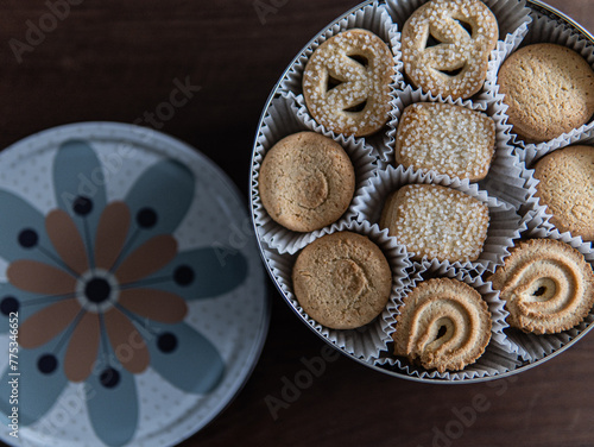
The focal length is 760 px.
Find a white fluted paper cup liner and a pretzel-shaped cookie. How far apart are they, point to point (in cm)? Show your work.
White fluted paper cup liner: pixel (495, 208), depth ≈ 35.7 cm
Pretzel-shaped cookie: pixel (349, 82), depth ≈ 35.0 cm
Difference across the image ≈ 9.0 cm
Depth difference = 35.7 − 35.0 = 0.7 cm
Distance = √(difference across the image² + depth difference²) = √(9.0² + 0.7²) = 9.0 cm
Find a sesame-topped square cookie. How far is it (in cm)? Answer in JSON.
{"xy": [446, 139], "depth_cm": 34.7}
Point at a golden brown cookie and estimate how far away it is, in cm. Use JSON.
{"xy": [436, 222], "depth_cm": 34.8}
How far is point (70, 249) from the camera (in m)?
0.366
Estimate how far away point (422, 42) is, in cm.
35.0
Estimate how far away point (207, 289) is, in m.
0.363
